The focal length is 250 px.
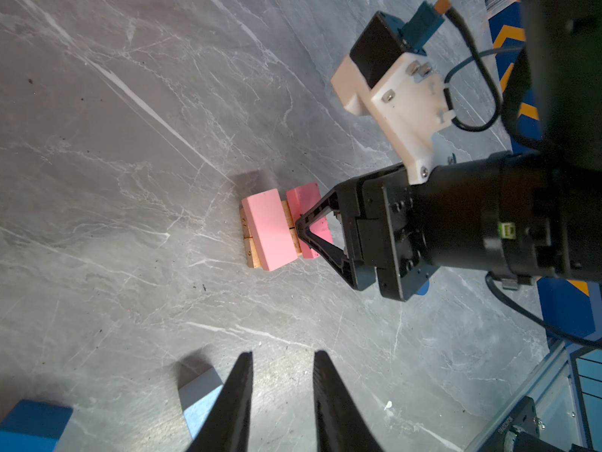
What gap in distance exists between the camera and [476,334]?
42.0 cm

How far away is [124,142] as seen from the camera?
18.2 centimetres

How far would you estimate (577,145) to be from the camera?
0.089 metres

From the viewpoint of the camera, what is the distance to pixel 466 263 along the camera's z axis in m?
0.141

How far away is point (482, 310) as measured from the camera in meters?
0.436

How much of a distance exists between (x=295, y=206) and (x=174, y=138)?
11.3 cm

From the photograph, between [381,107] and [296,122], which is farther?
[296,122]

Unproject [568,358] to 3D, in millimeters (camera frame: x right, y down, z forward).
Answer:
(596, 276, 616)

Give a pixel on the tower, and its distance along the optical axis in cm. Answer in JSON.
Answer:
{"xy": [269, 229], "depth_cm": 20.9}

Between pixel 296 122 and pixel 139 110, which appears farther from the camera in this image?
pixel 296 122

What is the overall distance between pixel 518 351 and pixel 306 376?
1.509ft

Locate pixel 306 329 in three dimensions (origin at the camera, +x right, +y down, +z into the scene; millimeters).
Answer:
(4, 96, 254)

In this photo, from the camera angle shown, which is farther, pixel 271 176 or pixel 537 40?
pixel 271 176

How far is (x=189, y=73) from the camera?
21.1cm

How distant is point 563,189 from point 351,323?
0.711 ft

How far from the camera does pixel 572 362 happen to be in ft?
2.012

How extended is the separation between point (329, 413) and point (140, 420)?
18.3 centimetres

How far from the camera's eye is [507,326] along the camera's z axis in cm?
47.8
